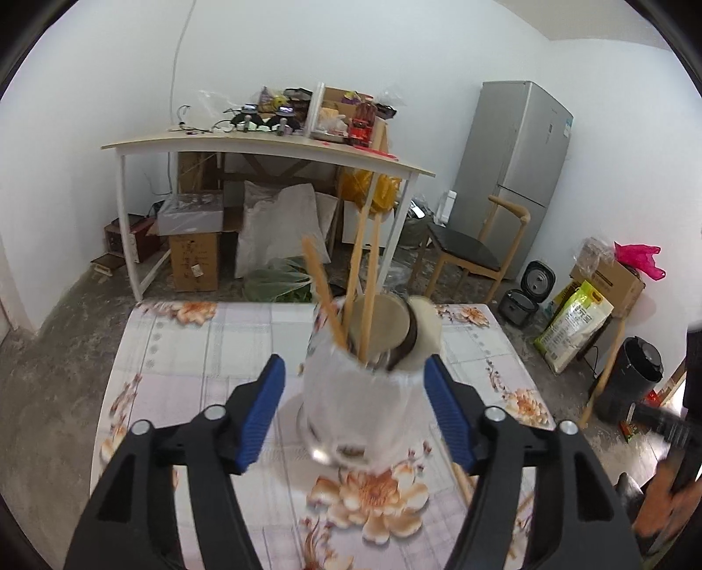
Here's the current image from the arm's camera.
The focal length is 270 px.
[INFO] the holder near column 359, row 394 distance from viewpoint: 18 cm
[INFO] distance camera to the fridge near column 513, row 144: 139 cm
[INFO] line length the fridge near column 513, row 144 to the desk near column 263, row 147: 164 cm
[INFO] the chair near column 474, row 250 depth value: 124 cm
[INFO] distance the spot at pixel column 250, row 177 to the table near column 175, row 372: 164 cm
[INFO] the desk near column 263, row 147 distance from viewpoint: 71 cm
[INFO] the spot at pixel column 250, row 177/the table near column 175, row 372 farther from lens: The spot at pixel column 250, row 177
